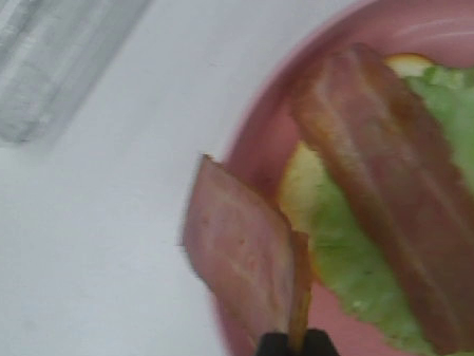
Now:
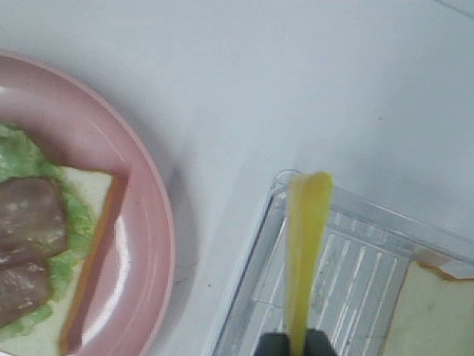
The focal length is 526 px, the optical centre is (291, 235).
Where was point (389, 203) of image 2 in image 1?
out of view
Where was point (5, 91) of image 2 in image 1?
out of view
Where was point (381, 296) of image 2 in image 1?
out of view
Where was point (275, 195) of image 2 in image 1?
out of view
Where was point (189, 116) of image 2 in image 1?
out of view
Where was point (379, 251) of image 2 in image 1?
out of view
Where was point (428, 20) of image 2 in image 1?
out of view
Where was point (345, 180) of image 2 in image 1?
out of view
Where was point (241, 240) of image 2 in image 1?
out of view
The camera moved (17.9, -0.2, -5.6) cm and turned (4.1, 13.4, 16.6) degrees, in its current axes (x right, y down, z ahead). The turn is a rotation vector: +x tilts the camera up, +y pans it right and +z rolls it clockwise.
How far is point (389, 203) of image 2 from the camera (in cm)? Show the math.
In image 1: out of view, so can't triangulate
Depth by eye ≈ 33.9 cm
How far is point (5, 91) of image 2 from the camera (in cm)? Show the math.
In image 1: out of view, so can't triangulate
Depth by eye ≈ 29.3 cm
